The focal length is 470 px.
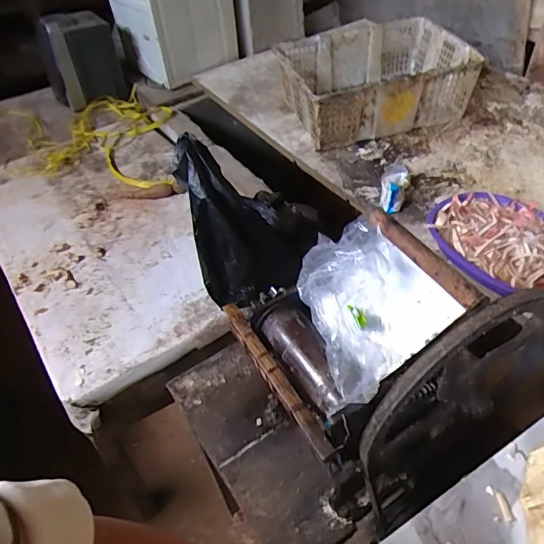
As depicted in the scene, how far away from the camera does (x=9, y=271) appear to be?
1.052 meters

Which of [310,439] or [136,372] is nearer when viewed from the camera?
[310,439]

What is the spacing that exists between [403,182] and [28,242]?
34.46 inches

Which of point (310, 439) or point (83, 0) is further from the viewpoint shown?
point (83, 0)

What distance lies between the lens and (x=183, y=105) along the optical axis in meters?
1.494

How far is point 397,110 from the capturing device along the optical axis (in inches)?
47.00

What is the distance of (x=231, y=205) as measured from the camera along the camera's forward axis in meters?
0.831

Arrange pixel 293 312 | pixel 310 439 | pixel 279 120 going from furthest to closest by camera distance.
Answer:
pixel 279 120 > pixel 293 312 > pixel 310 439

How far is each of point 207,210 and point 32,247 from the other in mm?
507

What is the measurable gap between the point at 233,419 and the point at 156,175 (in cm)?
77.5

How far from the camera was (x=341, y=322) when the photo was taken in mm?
552

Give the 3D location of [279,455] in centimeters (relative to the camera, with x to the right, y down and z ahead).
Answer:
(1.1, 27.1, 69.3)

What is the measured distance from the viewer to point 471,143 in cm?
120.6

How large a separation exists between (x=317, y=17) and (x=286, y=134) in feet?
3.162

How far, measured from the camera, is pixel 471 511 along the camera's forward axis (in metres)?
0.416

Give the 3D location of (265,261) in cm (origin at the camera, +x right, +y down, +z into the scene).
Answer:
(-1.1, -1.8, 85.2)

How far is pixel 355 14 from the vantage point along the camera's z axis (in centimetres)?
190.9

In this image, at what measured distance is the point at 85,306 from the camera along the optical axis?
3.123 ft

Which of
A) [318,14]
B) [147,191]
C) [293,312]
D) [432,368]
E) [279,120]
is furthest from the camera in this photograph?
[318,14]

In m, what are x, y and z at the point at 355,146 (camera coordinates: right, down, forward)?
(0.220, -0.329, 1.230)

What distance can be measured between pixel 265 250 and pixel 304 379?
0.360 metres

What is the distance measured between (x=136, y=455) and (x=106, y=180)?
2.626 feet

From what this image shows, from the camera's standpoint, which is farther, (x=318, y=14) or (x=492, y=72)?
(x=318, y=14)
